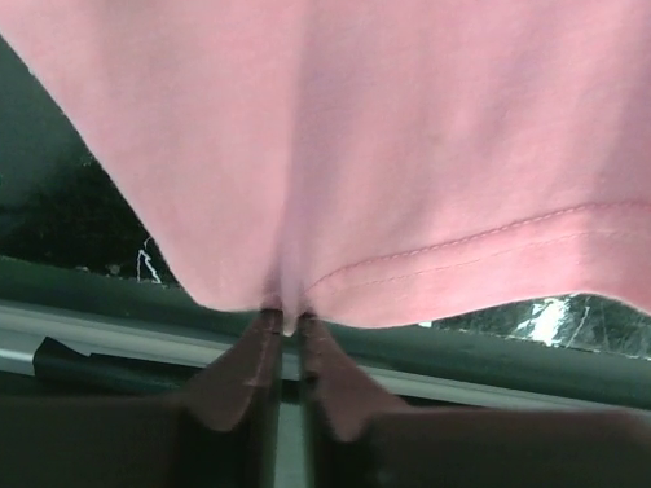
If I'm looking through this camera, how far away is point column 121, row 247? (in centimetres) 13.3 centimetres
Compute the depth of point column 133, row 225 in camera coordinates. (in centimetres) 12.8 centimetres
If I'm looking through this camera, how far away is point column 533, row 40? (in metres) 0.097 metres
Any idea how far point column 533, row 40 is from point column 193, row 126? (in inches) 2.8 inches
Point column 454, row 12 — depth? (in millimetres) 95 millimetres
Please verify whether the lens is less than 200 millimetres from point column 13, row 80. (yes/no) yes
